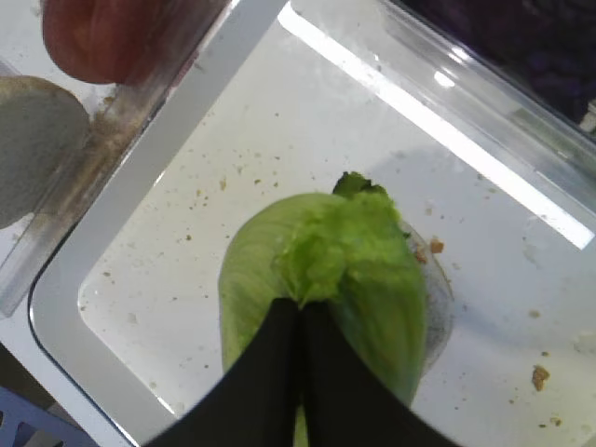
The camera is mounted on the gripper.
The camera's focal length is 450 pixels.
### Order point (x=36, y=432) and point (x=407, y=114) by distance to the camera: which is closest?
point (x=407, y=114)

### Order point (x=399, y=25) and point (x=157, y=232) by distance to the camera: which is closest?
point (x=399, y=25)

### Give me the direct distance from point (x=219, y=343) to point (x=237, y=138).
0.107 meters

